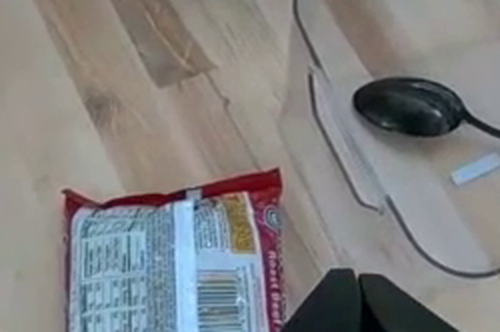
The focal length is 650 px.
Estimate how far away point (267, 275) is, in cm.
33.4
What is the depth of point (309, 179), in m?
0.394
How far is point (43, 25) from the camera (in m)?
0.401
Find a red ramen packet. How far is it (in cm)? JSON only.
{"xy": [175, 293], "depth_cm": 31.0}
